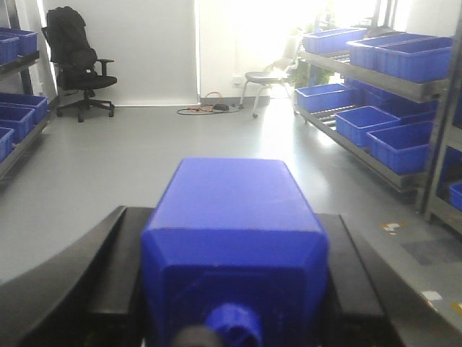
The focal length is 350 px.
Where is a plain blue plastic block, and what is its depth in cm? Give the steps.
Location: (234, 243)
Edges: (141, 252), (327, 252)
Span in pixels = 327 - 141 = 186 px
Actual span ≈ 4.0 cm
Depth = focal length * actual span / span in pixels = 350 * 4.0 / 186 = 7.5 cm
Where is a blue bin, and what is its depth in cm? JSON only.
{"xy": [366, 115], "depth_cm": 270.9}
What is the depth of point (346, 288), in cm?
7.5
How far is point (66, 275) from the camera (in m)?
0.073
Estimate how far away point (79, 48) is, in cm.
368.9
